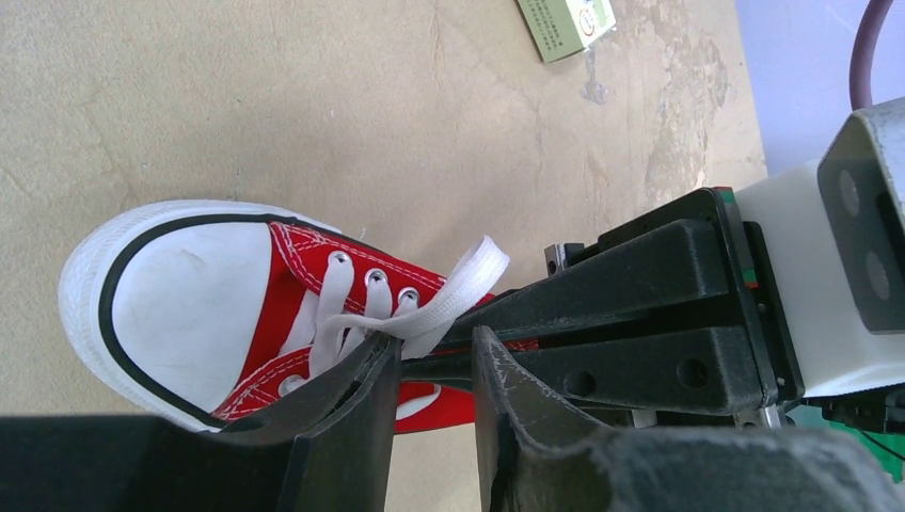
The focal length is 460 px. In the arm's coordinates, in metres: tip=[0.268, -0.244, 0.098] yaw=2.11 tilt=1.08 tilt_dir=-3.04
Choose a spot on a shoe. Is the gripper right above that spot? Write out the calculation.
Shoe: pixel (224, 298)
Spot straight below the gripper: (325, 326)
Error right in the picture: about -0.053 m
Error up in the picture: about 0.012 m
Picture right, in the arm's axes = (cos(yaw), sin(yaw)) = (cos(2.11), sin(2.11)) = (-0.513, 0.858)
Picture up, in the arm's axes = (-sin(yaw), cos(yaw)) = (-0.858, -0.513)
Move = error right * picture right + error up * picture up = -0.053 * (-0.513, 0.858) + 0.012 * (-0.858, -0.513) = (0.017, -0.052) m
Target = tip + move = (0.268, -0.244) + (0.017, -0.052) = (0.285, -0.296) m
Length of the move = sqrt(0.017^2 + (-0.052)^2) = 0.055 m
Lined up (within 0.02 m)? 0.055 >= 0.02, so no
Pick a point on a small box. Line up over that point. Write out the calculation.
Small box: pixel (564, 24)
Spot straight below the gripper: (325, 326)
Error right in the picture: about 0.136 m
Error up in the picture: about 0.189 m
Picture right, in the arm's axes = (cos(yaw), sin(yaw)) = (cos(2.11), sin(2.11)) = (-0.513, 0.858)
Picture up, in the arm's axes = (-sin(yaw), cos(yaw)) = (-0.858, -0.513)
Move = error right * picture right + error up * picture up = 0.136 * (-0.513, 0.858) + 0.189 * (-0.858, -0.513) = (-0.232, 0.020) m
Target = tip + move = (0.268, -0.244) + (-0.232, 0.020) = (0.036, -0.224) m
Length of the move = sqrt((-0.232)^2 + 0.020^2) = 0.233 m
Lined up before the move (within 0.02 m)? 0.233 >= 0.02, so no
